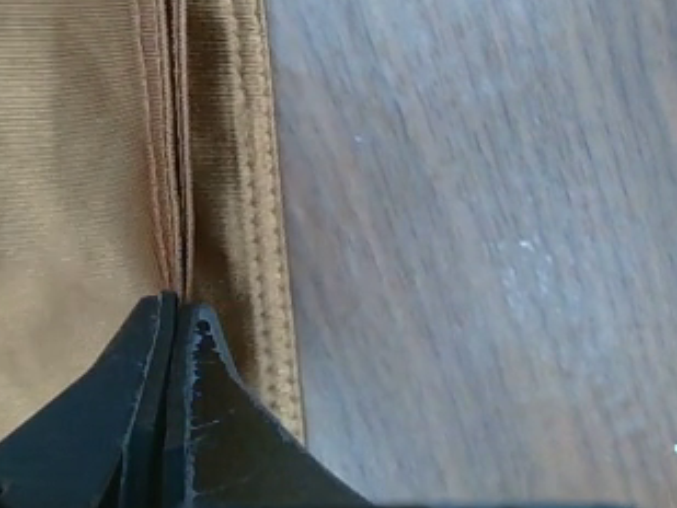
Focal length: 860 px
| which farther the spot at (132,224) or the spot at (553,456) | spot at (553,456) |
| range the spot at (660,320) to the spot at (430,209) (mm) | 51 |
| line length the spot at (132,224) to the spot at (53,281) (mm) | 19 |
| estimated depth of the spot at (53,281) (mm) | 156 |
